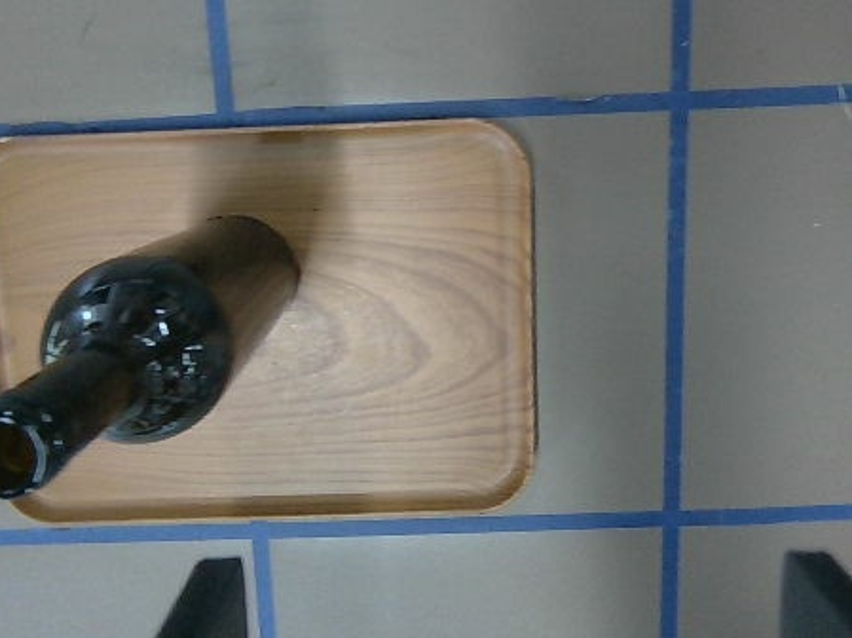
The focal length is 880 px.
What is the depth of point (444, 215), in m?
0.479
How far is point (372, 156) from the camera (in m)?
0.474
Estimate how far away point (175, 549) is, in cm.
52.4
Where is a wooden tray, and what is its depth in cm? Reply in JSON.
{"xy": [386, 399], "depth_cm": 50.1}
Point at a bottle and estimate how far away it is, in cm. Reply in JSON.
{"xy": [154, 329], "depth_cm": 32.2}
